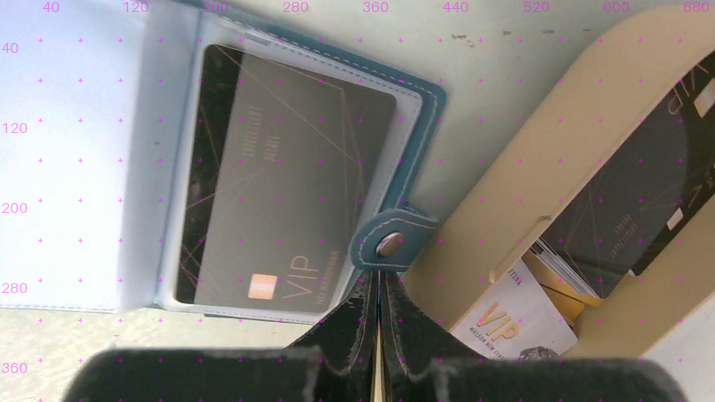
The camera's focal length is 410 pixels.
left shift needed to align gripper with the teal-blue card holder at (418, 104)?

No.

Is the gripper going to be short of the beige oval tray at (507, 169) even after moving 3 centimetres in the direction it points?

No.

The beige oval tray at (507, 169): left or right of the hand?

Right.

